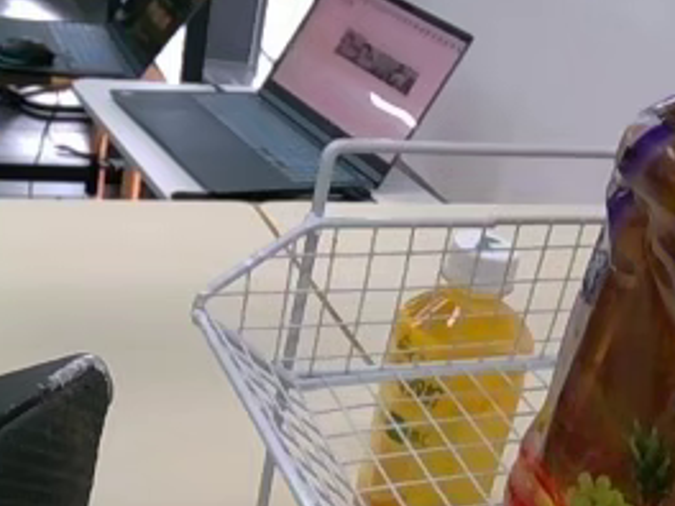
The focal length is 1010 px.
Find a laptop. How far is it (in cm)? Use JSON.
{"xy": [366, 65], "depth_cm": 124.2}
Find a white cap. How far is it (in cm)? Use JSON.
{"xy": [481, 264], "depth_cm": 40.1}
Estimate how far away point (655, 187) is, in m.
0.203
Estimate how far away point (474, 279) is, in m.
0.405
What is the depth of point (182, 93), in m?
1.340
